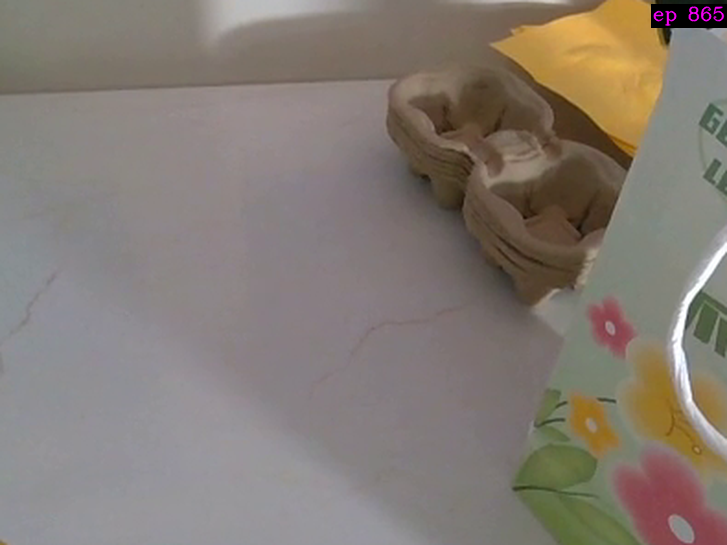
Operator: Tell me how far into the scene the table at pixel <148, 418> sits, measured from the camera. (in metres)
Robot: 0.398
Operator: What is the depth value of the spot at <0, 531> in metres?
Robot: 0.347
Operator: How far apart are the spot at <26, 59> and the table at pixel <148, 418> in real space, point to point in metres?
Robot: 0.384
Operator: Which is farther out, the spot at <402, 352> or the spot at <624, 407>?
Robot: spot at <402, 352>
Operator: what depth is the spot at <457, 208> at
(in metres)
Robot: 0.539
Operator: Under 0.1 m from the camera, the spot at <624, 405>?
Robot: no
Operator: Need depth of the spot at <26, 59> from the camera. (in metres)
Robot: 0.624
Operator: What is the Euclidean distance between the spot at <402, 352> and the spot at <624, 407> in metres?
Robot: 0.184
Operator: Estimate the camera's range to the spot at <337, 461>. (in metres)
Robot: 0.386
